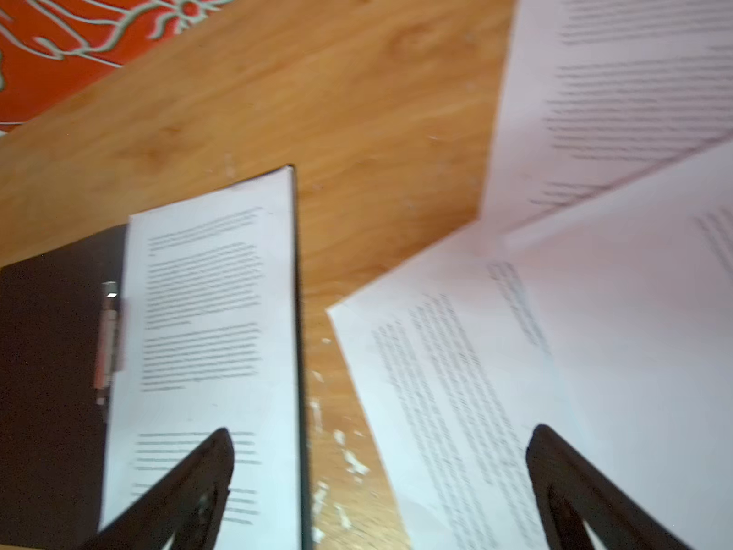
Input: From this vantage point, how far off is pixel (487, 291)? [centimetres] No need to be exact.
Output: approximately 21cm
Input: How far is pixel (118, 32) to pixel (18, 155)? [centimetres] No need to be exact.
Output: approximately 27cm
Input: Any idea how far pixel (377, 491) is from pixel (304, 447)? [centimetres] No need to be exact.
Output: approximately 6cm
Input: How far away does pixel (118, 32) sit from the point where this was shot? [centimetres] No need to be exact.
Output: approximately 43cm
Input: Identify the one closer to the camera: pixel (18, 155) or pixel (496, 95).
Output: pixel (496, 95)
